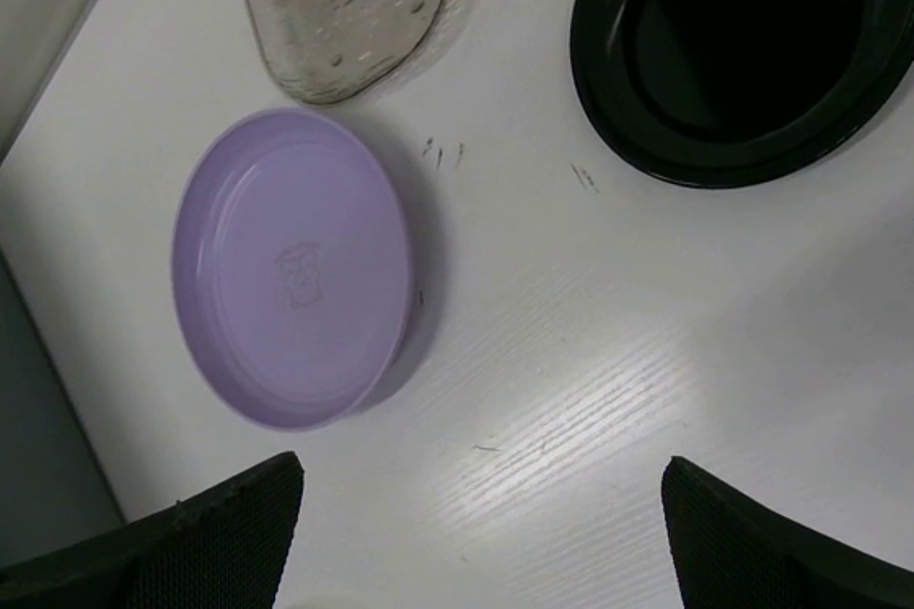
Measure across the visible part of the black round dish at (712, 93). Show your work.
Actual size ≈ 13.4 cm
Edges: (579, 94), (890, 94)
Apparent size = 890 - 579 = 311 px
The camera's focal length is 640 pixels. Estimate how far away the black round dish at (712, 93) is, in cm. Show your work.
Depth = focal length × actual size / apparent size = 640 × 13.4 / 311 = 27.6 cm
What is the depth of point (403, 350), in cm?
39.1
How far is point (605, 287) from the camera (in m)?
0.331
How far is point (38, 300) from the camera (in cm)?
55.7
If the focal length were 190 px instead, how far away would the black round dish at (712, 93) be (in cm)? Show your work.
Depth = focal length × actual size / apparent size = 190 × 13.4 / 311 = 8.2 cm
